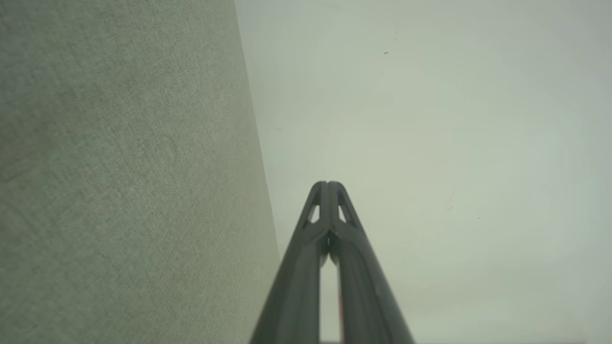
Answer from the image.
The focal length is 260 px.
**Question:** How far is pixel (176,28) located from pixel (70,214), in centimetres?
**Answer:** 15.3

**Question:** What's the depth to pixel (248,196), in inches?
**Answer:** 15.5

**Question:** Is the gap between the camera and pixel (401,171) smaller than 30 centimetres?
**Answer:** no

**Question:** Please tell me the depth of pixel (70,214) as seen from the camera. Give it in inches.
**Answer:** 5.2

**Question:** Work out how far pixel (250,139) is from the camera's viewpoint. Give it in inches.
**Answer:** 15.8

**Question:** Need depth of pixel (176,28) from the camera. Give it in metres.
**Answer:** 0.201

